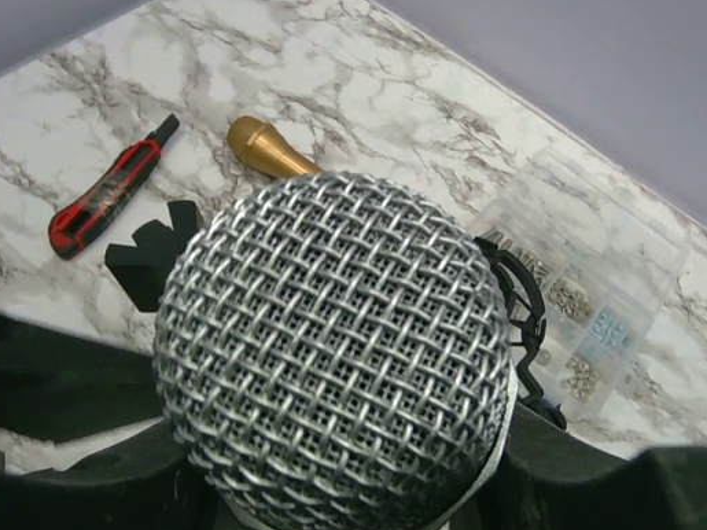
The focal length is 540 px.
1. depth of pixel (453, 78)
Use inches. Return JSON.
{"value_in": 26.9}
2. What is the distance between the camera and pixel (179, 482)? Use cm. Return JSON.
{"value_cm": 7.3}
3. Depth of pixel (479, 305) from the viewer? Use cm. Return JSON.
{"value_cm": 7.8}
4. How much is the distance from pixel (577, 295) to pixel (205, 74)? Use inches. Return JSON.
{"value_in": 18.9}
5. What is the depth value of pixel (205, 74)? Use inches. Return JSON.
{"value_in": 25.0}
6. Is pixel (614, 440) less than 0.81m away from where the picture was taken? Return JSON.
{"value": true}
